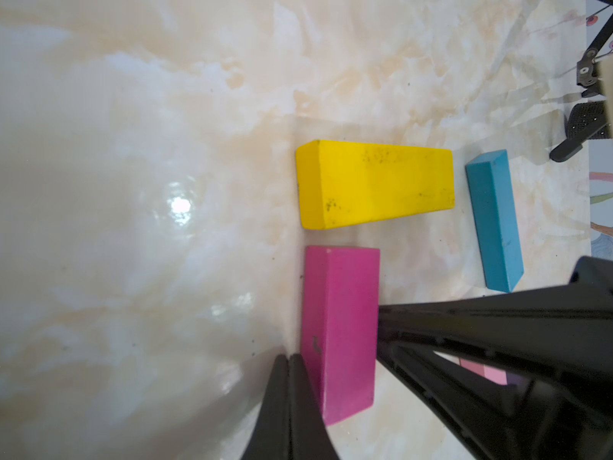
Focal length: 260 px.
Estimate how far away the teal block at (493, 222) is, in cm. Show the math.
Real size ≈ 2.9 cm
Edge pixels: (474, 225), (516, 219)
Size in pixels = √((516 − 474)² + (225 − 219)²) = 42 px
Depth = focal length × real size ÷ size in pixels = 260 × 2.9 ÷ 42 = 18.0 cm
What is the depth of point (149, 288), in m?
0.07
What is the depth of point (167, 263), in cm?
7.6
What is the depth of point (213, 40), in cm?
8.3
